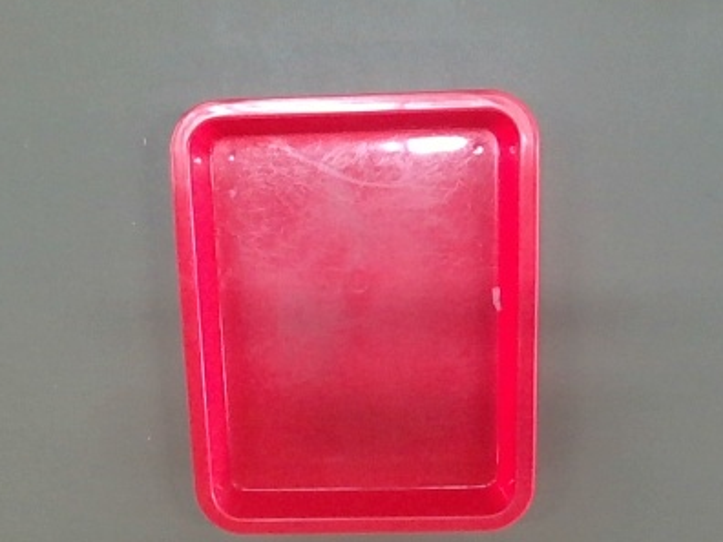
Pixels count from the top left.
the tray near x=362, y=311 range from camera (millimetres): 557
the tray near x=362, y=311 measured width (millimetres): 270
